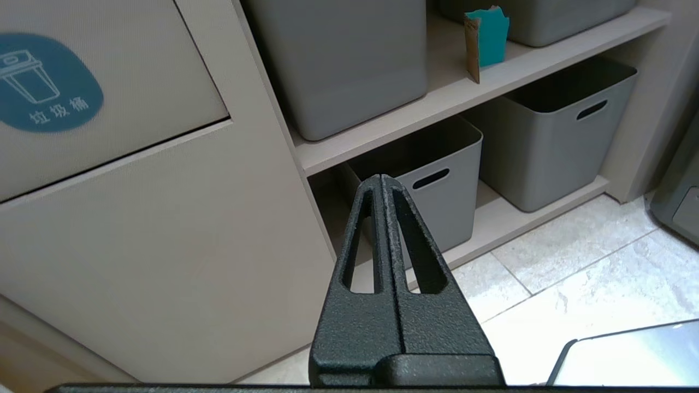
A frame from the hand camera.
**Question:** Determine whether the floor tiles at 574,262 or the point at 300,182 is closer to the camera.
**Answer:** The closer one is the point at 300,182.

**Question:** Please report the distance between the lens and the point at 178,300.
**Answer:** Maybe 57.7 centimetres.

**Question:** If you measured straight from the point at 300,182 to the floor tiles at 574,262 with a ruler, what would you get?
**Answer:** They're about 68.0 centimetres apart.

